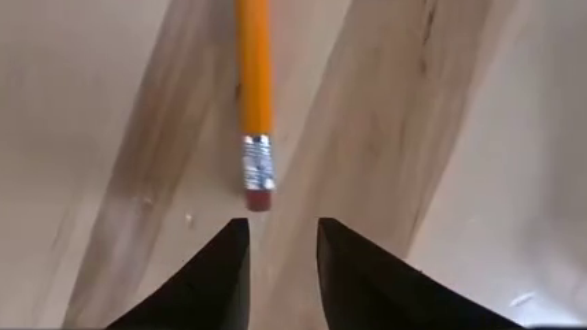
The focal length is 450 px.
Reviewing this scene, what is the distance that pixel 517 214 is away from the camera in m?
0.139

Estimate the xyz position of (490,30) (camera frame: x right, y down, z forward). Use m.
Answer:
(0.053, -0.037, 0.127)

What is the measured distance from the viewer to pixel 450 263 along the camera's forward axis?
13.7 centimetres

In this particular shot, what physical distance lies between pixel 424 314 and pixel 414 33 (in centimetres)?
8.2

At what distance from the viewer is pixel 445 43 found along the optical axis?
125 mm

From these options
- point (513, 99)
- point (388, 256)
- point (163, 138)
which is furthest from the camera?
point (513, 99)

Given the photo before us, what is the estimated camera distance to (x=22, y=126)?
4.08 inches

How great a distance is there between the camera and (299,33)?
11.6 centimetres

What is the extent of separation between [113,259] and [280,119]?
58 millimetres

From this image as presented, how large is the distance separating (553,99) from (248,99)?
88mm

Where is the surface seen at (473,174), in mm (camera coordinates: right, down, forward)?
(51, 3, 133)

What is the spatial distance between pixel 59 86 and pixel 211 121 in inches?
1.52

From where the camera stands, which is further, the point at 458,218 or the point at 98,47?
the point at 458,218

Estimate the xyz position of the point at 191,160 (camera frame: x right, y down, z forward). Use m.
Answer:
(-0.027, -0.001, 0.115)

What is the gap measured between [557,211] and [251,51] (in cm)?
10.3

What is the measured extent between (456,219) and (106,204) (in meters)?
0.098

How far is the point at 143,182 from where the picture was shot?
0.113 metres

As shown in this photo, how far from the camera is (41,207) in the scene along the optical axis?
10.8 centimetres

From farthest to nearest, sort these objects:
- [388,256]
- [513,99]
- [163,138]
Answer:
[513,99]
[163,138]
[388,256]

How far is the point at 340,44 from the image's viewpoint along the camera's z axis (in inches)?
4.67

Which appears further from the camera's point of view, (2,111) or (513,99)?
(513,99)

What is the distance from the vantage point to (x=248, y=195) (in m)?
0.118

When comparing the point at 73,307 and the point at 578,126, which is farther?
the point at 578,126
